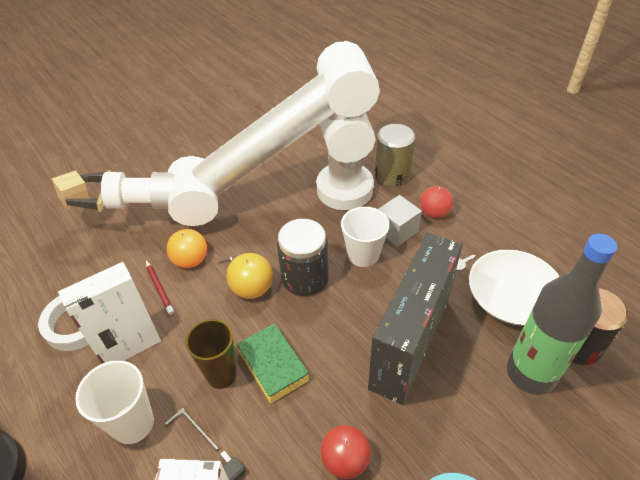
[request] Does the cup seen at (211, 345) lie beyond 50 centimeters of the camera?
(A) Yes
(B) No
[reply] A
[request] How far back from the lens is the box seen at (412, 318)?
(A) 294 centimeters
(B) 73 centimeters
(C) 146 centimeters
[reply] B
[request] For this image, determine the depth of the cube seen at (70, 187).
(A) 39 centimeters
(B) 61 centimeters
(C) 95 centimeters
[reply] C
